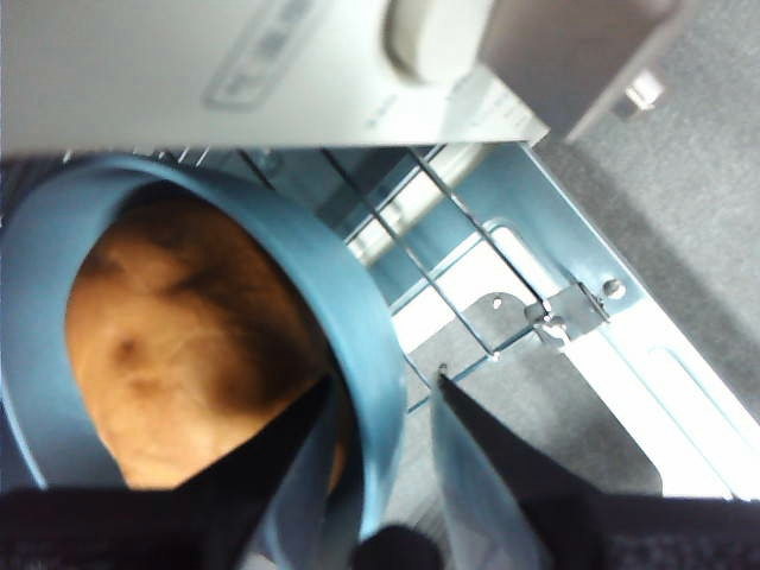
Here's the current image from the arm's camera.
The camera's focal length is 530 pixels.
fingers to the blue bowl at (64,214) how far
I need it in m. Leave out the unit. 0.093
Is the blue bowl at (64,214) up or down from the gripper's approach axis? up
